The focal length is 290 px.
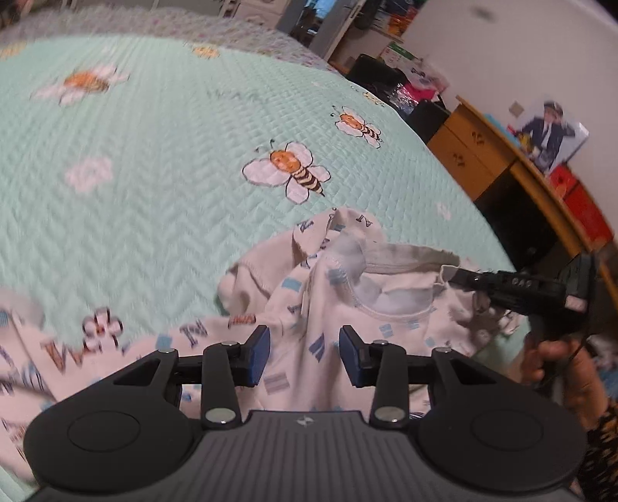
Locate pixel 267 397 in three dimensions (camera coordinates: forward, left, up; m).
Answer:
(0.148, 0.020, -0.076)

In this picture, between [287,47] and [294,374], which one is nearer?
[294,374]

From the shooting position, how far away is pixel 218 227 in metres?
0.248

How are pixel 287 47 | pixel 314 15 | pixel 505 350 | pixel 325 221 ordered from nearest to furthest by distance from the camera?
pixel 325 221
pixel 505 350
pixel 287 47
pixel 314 15

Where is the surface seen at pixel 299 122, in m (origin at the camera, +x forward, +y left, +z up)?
(0.474, 0.009, 0.251)

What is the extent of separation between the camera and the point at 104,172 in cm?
22.1

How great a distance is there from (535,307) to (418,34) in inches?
100.22

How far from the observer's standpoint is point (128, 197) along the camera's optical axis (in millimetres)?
220

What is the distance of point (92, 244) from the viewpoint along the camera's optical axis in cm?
17.9

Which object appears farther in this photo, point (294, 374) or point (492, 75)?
point (492, 75)

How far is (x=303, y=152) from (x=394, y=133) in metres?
0.427

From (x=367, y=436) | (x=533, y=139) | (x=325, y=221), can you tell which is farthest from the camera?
(x=533, y=139)

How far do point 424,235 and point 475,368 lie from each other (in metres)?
0.373

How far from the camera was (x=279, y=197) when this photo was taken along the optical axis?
31.1cm

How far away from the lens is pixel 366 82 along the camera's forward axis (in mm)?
1545

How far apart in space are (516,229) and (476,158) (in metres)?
0.407

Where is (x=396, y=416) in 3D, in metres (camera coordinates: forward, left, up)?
(0.057, -0.021, -0.036)

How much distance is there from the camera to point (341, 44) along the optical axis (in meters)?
2.338

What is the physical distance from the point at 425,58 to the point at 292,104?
6.614 feet

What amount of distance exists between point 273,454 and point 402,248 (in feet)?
0.825

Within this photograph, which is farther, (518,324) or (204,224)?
(518,324)

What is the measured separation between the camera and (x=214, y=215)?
25.5cm

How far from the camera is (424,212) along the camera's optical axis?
472 millimetres
